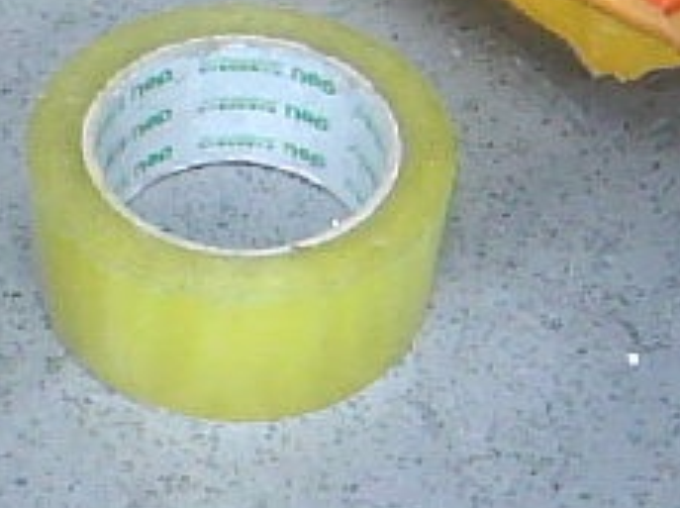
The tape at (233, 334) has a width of 101 mm.
